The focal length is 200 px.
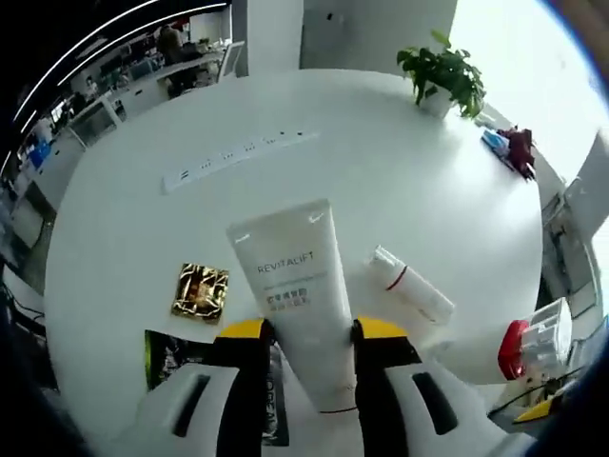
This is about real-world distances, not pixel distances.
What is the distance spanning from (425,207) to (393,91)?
0.69 meters

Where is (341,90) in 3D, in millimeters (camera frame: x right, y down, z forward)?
(110, -469, 567)

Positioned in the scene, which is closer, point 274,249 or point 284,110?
point 274,249

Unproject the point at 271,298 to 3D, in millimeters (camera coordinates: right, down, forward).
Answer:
(-17, 32, 88)

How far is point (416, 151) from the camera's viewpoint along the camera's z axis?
381 millimetres

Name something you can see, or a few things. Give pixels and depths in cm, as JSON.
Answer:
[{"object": "white tube", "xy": [295, 286], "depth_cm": 8.6}, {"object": "small bottle", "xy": [410, 285], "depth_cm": 18.7}, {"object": "table", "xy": [382, 182], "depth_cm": 30.8}]

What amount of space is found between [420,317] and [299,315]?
7.09 inches

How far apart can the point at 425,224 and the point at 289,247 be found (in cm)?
26.0

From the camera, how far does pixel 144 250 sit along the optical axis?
0.21 meters

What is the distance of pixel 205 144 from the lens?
0.34 metres

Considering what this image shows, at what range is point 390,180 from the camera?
313 mm

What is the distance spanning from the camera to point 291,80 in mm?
611

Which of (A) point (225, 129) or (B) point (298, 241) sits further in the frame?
(A) point (225, 129)

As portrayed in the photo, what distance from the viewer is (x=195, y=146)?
1.120 ft

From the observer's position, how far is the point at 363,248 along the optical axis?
239 mm

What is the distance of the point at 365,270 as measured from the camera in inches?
8.76

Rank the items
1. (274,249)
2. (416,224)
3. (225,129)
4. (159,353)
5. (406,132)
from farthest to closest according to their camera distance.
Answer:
(406,132) > (225,129) > (416,224) > (159,353) > (274,249)

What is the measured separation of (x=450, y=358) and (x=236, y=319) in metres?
0.26
